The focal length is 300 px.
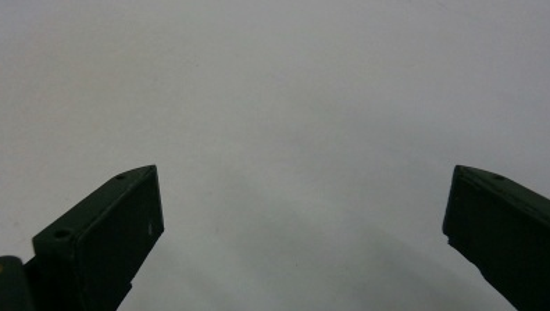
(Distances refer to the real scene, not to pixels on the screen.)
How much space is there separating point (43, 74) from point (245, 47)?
0.432ft

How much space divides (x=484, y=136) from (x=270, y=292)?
0.420 ft

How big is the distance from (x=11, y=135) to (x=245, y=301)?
0.519 feet

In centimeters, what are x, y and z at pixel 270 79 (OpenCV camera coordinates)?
(-0.3, -4.5, 18.1)

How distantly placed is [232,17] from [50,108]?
0.132 meters

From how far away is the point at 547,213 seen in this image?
0.063 metres

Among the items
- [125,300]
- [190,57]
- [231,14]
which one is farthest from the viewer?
[231,14]

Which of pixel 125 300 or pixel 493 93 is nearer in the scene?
pixel 125 300

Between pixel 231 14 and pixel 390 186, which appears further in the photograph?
pixel 231 14

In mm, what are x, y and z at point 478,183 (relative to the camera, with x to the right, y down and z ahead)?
(52, 7, 77)

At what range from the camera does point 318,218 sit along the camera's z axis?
13.0cm

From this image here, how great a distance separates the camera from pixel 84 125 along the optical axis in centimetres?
16.7

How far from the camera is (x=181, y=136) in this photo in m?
0.159

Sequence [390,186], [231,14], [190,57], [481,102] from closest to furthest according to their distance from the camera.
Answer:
[390,186], [481,102], [190,57], [231,14]

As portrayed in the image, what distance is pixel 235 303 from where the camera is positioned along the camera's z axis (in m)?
0.113

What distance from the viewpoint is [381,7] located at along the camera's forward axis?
0.218m

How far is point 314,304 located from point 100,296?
0.247 ft

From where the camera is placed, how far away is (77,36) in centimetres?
21.6

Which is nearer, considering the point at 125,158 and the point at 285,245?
the point at 285,245

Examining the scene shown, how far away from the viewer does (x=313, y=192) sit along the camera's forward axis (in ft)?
0.451

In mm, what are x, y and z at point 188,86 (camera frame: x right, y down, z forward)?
(-52, -41, 180)

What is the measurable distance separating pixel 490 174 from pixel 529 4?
21.2 cm

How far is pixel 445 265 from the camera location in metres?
0.117
